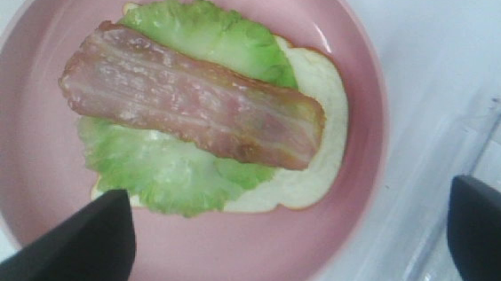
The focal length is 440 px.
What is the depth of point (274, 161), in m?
0.238
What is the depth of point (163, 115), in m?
0.227
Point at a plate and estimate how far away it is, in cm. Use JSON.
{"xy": [210, 265], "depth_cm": 25.8}
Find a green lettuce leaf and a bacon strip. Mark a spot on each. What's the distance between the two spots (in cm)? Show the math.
Green lettuce leaf: at (174, 176), depth ≈ 23.3 cm
Bacon strip: at (125, 79), depth ≈ 22.8 cm
Gap in the image plane ≈ 5.6 cm
Depth gap = 23.3 - 22.8 = 0.5 cm
Distance = √(gap in the image plane² + depth gap²) = √(5.6² + 0.5²) = 5.6 cm
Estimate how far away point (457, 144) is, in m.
0.288
